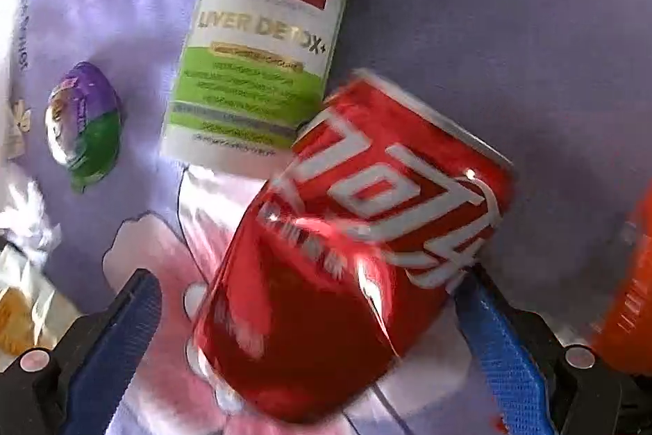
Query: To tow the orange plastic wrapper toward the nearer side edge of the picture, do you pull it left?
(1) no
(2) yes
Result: (1)
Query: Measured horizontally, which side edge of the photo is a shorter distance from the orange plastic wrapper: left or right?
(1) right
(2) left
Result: (1)
